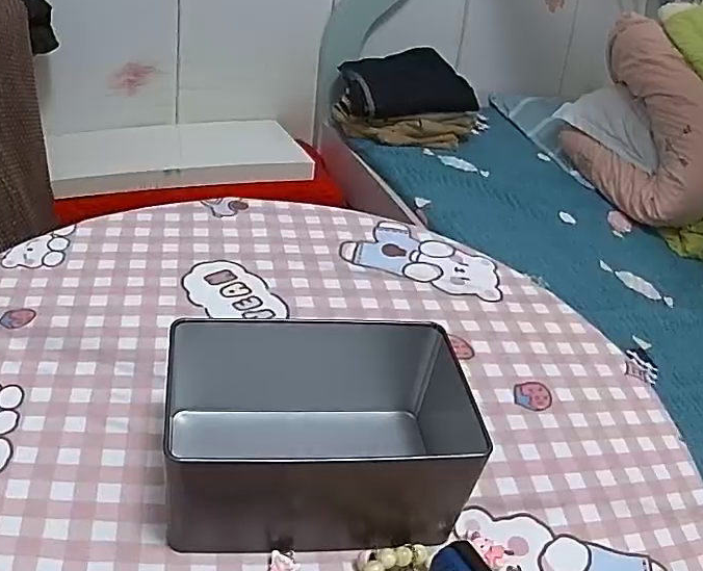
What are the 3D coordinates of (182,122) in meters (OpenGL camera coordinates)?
(-0.421, 0.433, -1.591)

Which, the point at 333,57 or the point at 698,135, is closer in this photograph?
the point at 698,135

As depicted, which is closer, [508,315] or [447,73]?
[508,315]

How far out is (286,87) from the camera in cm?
164.3

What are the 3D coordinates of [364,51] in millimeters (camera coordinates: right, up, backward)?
(62, 626, -1647)

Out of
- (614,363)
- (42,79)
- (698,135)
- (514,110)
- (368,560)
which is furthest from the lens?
(514,110)

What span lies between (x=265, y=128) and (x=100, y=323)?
129.4cm

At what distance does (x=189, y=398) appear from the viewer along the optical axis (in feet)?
1.118

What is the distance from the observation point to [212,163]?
1396 mm

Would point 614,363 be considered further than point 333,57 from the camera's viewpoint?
No

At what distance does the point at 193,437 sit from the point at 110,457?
47 millimetres

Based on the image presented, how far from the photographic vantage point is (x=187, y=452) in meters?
0.319

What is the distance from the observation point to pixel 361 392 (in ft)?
1.183

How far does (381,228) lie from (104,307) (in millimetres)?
255

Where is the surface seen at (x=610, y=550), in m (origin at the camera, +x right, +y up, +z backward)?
(0.154, -0.137, -0.316)

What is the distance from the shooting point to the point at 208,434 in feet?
1.096

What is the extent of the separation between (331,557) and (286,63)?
1.505m

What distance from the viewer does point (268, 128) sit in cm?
162.3

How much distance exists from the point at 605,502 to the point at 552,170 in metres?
1.354

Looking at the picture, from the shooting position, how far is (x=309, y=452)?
336 millimetres

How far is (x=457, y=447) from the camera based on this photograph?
309 mm

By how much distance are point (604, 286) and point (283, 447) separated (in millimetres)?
965

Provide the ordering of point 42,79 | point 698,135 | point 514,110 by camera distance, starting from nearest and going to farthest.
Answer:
point 698,135 < point 42,79 < point 514,110
